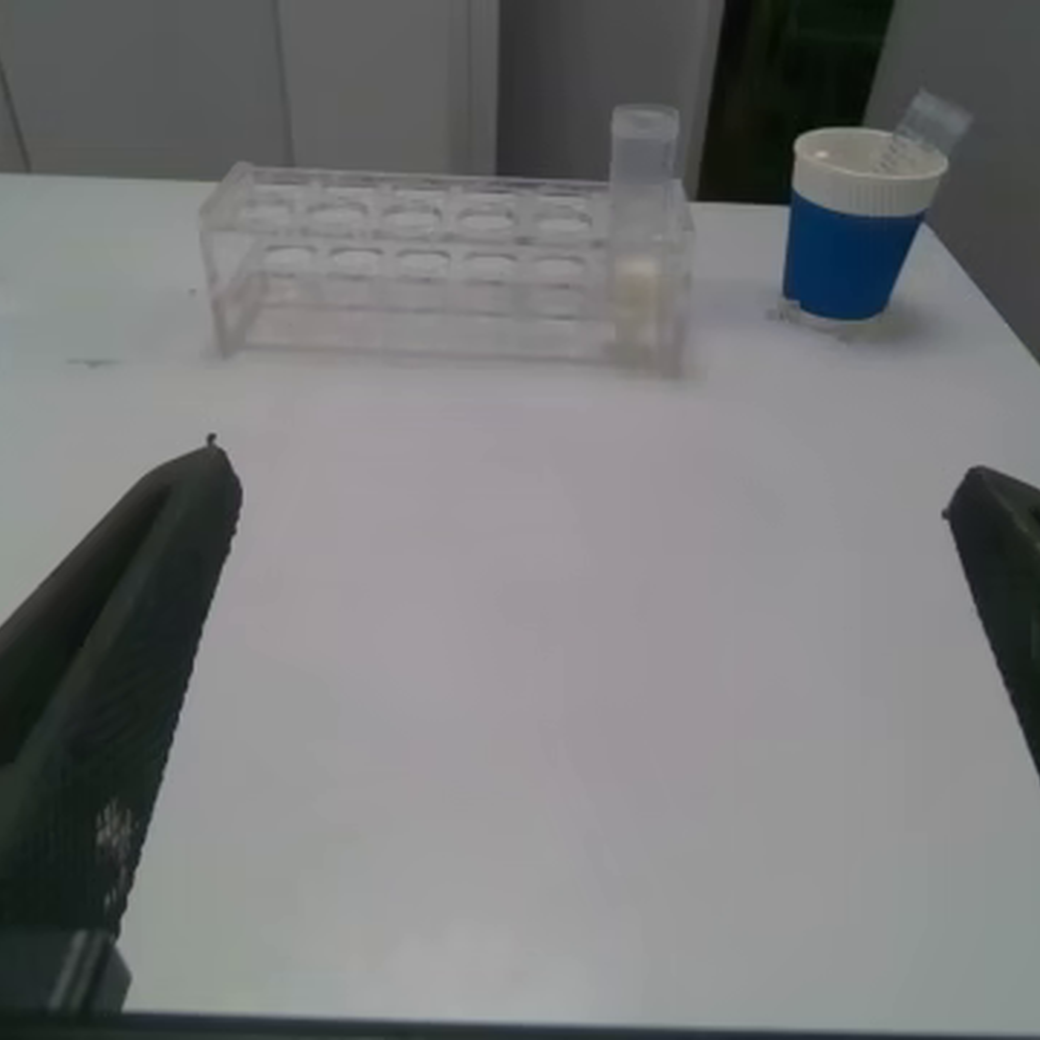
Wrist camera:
The estimated length of the blue-banded paper cup at (859, 206) is 10.1 cm.
A grasp on the blue-banded paper cup at (859, 206) requires a jaw opening of about 6.6 cm.
